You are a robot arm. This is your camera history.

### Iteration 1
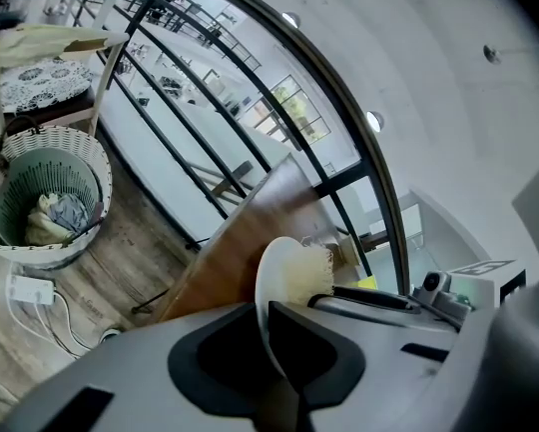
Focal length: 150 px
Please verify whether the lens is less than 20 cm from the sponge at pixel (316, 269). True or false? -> true
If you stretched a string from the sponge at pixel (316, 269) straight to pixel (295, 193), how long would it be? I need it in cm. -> 24.0 cm
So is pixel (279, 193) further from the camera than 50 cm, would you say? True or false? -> false

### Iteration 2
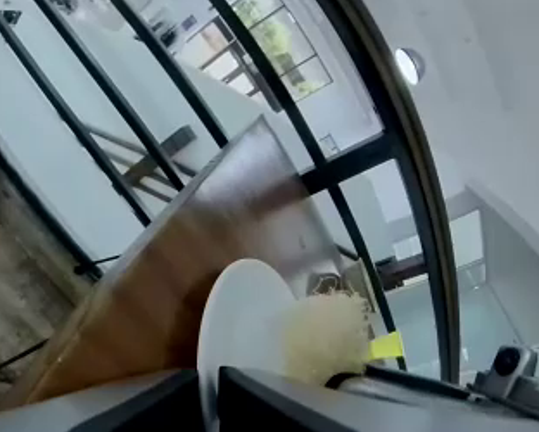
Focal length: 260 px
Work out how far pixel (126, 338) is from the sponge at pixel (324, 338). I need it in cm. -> 8.0 cm
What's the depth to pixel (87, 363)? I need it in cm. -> 7.1 cm
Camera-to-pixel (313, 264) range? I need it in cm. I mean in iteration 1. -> 9.6 cm
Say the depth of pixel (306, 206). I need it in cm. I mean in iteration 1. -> 34.1 cm
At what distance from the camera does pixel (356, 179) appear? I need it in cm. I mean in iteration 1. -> 56.8 cm
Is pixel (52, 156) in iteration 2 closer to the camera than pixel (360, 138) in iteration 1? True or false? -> false
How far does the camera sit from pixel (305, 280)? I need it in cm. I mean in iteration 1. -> 9.7 cm
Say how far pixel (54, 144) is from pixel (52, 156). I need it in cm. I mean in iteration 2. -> 3.9 cm
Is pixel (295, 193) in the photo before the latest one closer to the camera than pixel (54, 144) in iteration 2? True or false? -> true
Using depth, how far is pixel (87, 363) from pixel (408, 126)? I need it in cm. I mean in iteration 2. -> 65.6 cm
